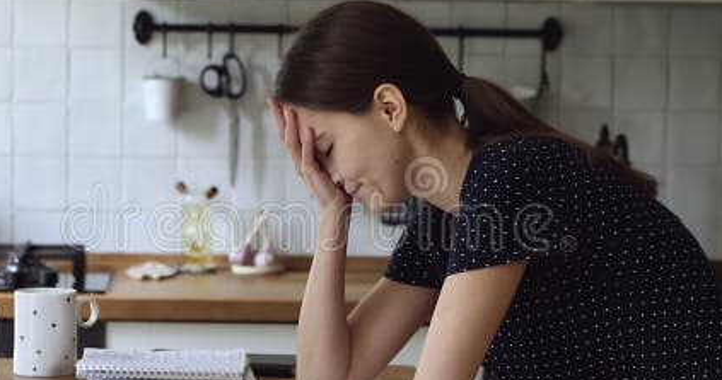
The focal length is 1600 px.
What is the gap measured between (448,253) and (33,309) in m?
0.60

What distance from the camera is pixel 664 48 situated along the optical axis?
400 centimetres

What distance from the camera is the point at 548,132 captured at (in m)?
2.01

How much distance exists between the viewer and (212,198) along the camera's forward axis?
3.96 m

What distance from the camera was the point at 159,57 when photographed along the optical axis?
13.0 feet

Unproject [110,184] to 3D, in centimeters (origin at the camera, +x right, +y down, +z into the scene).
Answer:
(-62, -1, 396)

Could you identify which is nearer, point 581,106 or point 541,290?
point 541,290

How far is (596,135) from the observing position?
4.01m

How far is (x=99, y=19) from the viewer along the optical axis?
3933 millimetres

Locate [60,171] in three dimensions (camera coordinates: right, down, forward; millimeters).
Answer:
(-746, -47, 3945)

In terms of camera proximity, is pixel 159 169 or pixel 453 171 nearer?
pixel 453 171

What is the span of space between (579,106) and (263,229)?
846 millimetres

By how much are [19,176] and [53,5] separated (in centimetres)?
43

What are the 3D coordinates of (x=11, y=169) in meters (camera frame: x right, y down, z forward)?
(-0.87, -0.05, 3.94)

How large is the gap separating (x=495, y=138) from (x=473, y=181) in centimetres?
15

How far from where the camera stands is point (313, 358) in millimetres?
2157

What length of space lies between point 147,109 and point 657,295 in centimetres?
220

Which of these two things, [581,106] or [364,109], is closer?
[364,109]

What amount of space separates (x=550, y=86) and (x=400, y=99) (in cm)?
204

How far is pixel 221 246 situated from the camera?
3979 millimetres

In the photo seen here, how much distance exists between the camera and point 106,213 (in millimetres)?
3959
